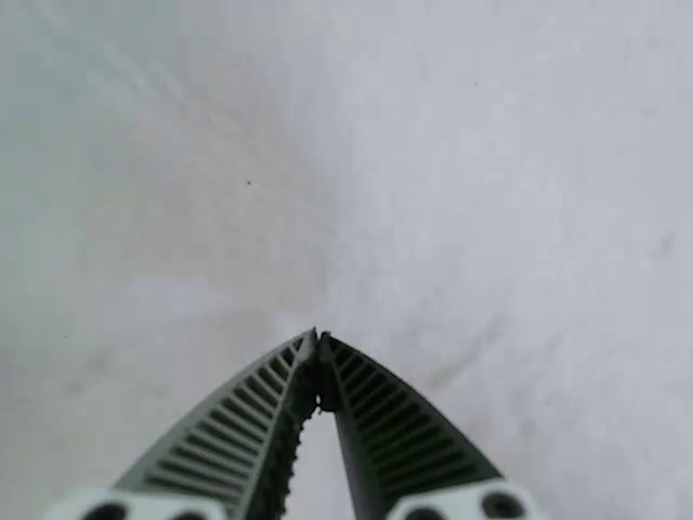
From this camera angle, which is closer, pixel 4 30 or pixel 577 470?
pixel 4 30

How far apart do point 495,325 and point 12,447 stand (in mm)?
138

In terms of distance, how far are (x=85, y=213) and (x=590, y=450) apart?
0.158 m

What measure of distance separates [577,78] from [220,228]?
0.104 meters

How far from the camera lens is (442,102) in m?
0.131

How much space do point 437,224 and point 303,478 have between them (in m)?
0.082

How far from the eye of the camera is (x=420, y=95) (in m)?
0.130

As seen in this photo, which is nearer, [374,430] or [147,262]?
[374,430]

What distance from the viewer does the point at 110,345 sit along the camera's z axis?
0.132 metres

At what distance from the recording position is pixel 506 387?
143 millimetres

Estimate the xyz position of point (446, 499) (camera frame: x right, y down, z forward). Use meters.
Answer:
(0.015, 0.037, 0.075)

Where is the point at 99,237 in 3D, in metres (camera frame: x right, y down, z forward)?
(-0.065, -0.006, 0.128)

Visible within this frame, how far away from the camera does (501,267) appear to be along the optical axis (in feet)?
0.452

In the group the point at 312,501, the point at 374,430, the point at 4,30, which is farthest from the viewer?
the point at 312,501

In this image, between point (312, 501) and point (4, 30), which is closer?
point (4, 30)

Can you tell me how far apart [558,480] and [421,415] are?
0.261 ft

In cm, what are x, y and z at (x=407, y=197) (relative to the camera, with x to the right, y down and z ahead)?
(1.7, -1.7, 13.3)

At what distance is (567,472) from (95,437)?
0.450 feet

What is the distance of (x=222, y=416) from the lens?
0.096 m

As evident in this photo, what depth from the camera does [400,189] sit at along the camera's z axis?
0.435 feet

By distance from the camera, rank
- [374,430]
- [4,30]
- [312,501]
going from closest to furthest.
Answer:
[374,430]
[4,30]
[312,501]

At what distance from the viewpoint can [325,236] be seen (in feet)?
0.435

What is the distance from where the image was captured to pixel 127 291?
0.131m
